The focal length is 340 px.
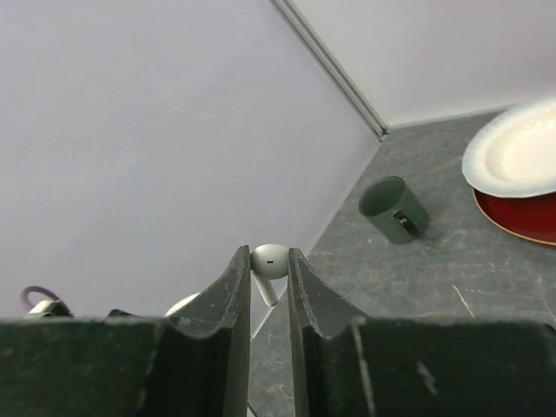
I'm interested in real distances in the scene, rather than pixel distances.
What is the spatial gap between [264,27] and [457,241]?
0.61 m

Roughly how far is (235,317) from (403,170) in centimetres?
71.8

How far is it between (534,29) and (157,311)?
0.83m

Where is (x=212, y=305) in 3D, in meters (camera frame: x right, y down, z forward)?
(-0.016, 0.025, 0.087)

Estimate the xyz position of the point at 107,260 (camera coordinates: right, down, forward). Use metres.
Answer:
(-0.324, 0.098, 0.647)

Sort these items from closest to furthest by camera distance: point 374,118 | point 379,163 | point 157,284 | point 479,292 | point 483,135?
point 479,292 → point 483,135 → point 157,284 → point 379,163 → point 374,118

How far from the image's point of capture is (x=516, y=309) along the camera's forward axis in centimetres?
40.4

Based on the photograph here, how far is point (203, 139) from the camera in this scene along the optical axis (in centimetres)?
72.0

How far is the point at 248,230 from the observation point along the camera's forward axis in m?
0.78

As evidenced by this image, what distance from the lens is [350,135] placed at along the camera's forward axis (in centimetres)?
90.5

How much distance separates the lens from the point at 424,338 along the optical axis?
0.108 feet

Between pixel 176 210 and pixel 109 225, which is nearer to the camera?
pixel 109 225

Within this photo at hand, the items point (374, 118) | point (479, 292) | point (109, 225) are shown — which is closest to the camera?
point (479, 292)

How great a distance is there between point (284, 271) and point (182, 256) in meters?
0.61

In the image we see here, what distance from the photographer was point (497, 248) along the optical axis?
1.541 ft

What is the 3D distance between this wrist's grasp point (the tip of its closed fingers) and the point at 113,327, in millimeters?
116

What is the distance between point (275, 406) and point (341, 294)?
0.22 metres

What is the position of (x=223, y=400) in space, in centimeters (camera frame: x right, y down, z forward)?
(-0.9, 3.4, 6.0)

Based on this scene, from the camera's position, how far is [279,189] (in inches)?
32.03

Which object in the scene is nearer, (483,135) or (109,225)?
(483,135)

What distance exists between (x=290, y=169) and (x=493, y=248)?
46.9 cm

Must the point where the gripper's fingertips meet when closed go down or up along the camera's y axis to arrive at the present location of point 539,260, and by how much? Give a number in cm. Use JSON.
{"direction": "down", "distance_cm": 4.3}

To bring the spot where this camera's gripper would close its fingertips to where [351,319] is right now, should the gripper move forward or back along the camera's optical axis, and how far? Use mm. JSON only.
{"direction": "back", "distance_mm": 74}

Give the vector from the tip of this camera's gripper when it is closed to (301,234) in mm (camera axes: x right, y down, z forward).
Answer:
(66, 42, 704)

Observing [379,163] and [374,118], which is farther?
[374,118]

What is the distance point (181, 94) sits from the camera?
0.69 meters

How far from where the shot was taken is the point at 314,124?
0.85 metres
